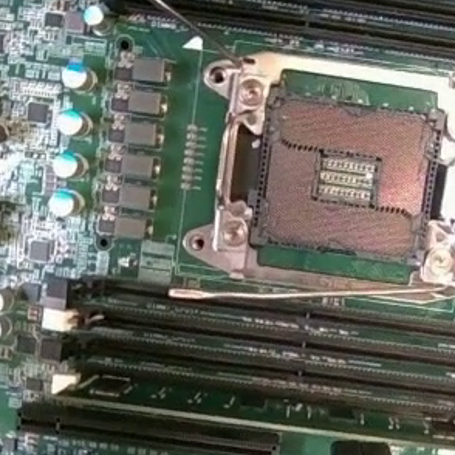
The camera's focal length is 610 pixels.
From the middle of the image, which direction, left or right, should a sideways sweep go so that it meets the empty CPU socket located at [339, 172] on its way to the border? Answer: right
Along the image's horizontal, which way should someone push the empty CPU socket located at [339, 172] to move it toward the ram located at [270, 406], right or left? Answer: left
